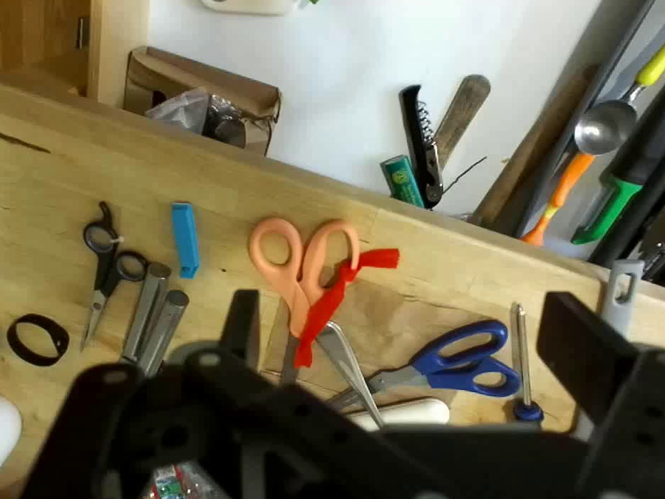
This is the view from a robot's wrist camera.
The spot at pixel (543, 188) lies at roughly 0.535 m from the camera.
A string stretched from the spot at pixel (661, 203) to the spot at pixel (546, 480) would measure 0.525 m.
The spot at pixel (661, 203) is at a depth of 0.523 m.
